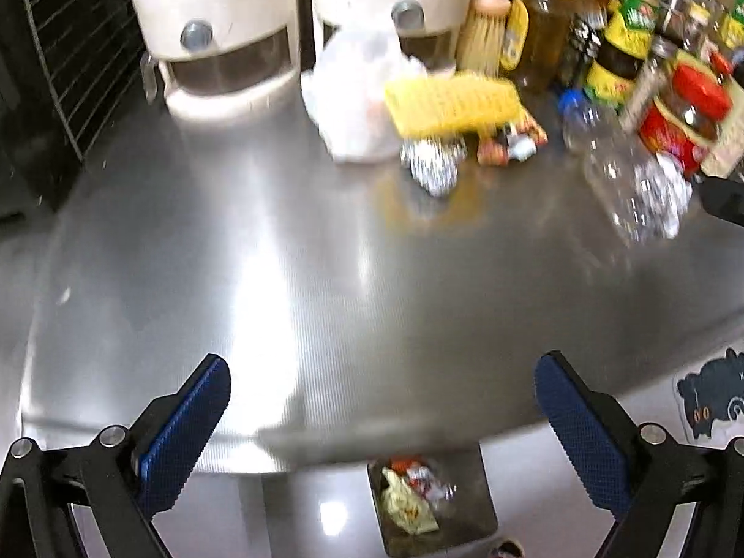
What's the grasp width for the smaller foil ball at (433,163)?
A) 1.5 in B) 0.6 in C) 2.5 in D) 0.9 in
A)
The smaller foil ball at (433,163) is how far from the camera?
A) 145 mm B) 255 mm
B)
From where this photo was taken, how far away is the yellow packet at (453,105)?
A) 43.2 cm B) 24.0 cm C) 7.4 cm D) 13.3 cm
B)
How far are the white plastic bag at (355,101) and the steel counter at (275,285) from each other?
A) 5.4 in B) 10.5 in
A)
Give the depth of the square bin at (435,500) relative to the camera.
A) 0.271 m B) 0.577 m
B)
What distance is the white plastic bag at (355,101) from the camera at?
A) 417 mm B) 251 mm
B)
